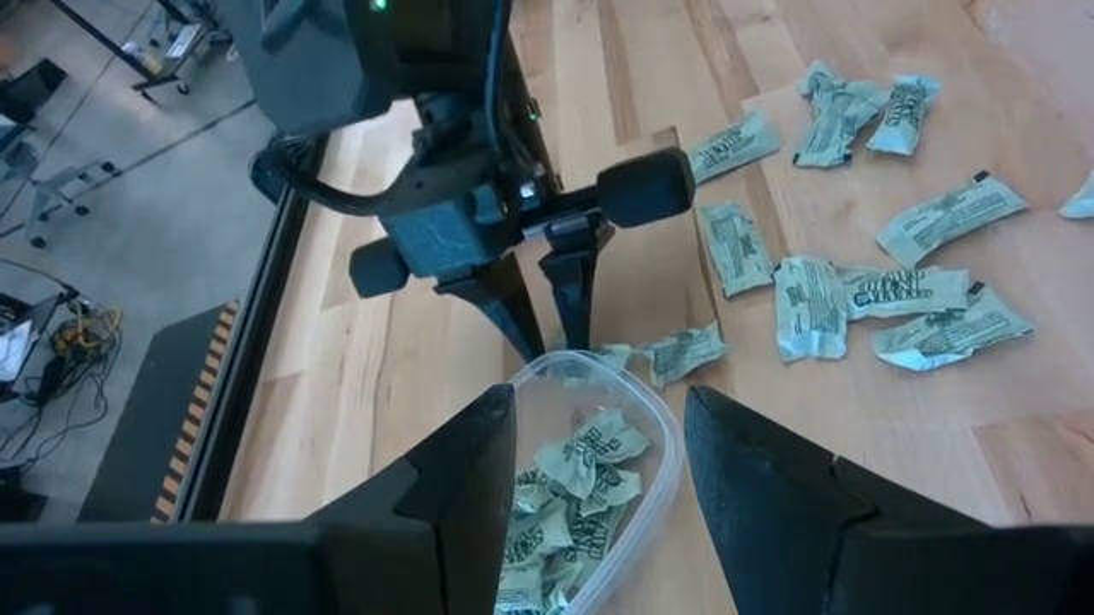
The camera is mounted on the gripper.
Operator: Tell me how far into the scene the green-white packet near (932, 342) sits, measured from the camera. Answer in a sentence.
Robot: The depth is 23.5 centimetres.
Operator: Where along the depth axis is the pale green packet near (735, 241), counting from the camera? Tell me briefly.
Robot: Close to 30.4 centimetres.
Operator: What width must the gripper clear to close on the pale green packet near (735, 241)? Answer in a sentence.
Robot: It's about 2.7 centimetres across.
Operator: I need the actual distance from the green-white packet near (932, 342) to the pale green packet near (735, 241), not the on-screen one. Answer in a sentence.
Robot: They're about 10.6 centimetres apart.
